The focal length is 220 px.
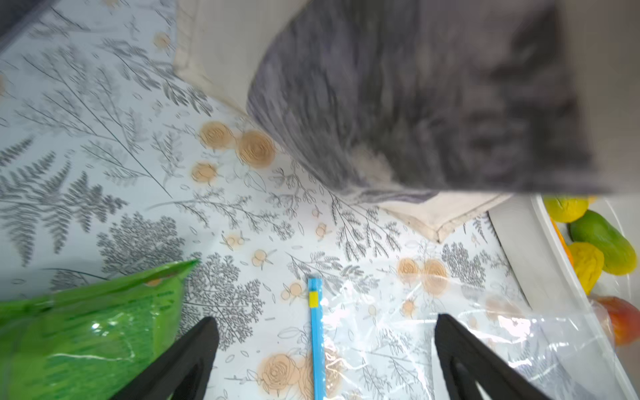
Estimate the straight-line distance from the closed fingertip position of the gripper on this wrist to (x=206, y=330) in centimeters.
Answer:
4.6

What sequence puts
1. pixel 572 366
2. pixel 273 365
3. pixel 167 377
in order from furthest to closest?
pixel 572 366 → pixel 273 365 → pixel 167 377

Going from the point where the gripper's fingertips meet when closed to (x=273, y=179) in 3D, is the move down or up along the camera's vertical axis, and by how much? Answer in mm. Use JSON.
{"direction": "up", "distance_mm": 70}

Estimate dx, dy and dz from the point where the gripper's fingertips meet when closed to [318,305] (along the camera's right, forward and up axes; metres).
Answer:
(-0.005, 0.127, -0.048)

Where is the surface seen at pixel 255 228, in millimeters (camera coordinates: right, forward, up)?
(-68, 226, -28)

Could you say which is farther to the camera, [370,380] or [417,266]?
[417,266]

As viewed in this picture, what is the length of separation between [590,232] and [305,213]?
48.4 centimetres

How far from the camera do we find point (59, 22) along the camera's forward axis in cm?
20.3

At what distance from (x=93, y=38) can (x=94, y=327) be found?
0.782 feet

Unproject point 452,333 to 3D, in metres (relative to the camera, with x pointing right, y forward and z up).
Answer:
(0.048, 0.084, -0.047)

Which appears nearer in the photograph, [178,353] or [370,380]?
[178,353]

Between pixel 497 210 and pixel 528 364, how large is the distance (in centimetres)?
20.4

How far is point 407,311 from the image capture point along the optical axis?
26.5 centimetres

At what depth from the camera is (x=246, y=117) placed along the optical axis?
0.245 m

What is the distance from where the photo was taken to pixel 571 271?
0.254m

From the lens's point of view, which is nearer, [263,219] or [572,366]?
[263,219]

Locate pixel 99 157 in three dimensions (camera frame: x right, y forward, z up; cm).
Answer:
(-19.3, 19.3, 3.3)

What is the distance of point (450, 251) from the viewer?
306 mm

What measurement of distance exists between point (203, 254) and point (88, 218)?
0.090 meters

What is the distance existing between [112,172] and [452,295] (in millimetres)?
390

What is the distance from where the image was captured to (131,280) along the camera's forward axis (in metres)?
0.162

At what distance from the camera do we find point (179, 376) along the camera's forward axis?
71mm

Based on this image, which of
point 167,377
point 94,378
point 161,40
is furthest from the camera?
point 161,40

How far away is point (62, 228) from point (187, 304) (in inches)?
4.32

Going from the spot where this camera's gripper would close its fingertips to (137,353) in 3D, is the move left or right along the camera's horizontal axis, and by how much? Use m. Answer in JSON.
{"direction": "left", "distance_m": 0.113}

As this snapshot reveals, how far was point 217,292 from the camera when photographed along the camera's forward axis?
203mm

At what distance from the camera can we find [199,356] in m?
0.082
